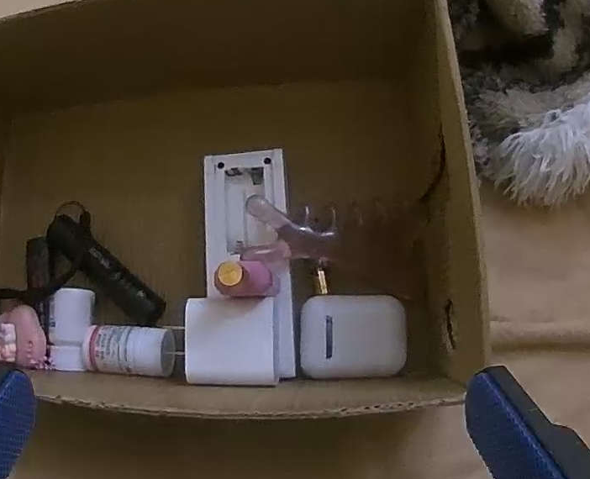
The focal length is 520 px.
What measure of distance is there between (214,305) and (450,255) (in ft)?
0.357

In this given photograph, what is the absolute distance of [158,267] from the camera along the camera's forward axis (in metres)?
0.289

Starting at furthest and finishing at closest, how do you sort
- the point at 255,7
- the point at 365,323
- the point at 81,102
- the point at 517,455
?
the point at 81,102, the point at 365,323, the point at 255,7, the point at 517,455

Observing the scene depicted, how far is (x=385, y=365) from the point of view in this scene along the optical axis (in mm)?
253

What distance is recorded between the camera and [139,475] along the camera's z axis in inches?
9.22

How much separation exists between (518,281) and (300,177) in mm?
141

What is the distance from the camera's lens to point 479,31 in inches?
13.07

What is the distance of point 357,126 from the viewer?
29.5 cm

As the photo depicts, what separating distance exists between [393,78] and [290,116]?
0.221 feet

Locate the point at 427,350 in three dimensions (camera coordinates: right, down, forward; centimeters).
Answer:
(6.9, 5.7, 25.7)

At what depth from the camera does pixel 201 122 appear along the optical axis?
0.306 metres

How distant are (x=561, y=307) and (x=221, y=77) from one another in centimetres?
24.2

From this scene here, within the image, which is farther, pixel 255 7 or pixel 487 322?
pixel 255 7

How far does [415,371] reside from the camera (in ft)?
0.834

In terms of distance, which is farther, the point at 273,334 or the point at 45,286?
the point at 45,286

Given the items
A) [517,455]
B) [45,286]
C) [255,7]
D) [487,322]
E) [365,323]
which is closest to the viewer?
[517,455]

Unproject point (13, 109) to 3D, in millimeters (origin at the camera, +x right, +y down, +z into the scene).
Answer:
(-196, -91, 315)

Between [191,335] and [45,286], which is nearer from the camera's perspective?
[191,335]

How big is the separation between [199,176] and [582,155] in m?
0.232

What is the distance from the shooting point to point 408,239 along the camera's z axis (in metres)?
0.278

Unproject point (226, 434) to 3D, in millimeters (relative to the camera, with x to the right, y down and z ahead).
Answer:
(-33, 98, 245)

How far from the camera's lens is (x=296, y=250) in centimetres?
28.3

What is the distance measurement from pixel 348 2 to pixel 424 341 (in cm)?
17.4
